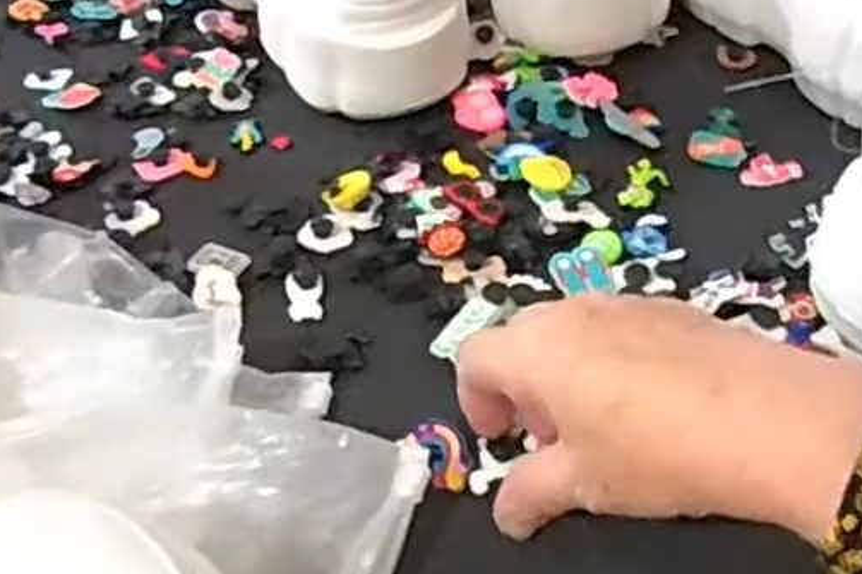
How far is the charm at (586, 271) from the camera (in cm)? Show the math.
Opposite edges: (548, 271), (611, 271)
Physical span ≈ 2.8 cm
Span in pixels = 611 - 548 = 63 px
Focal length ≈ 1060 px
Depth = focal length × physical span / span in pixels = 1060 × 2.8 / 63 = 47.1 cm
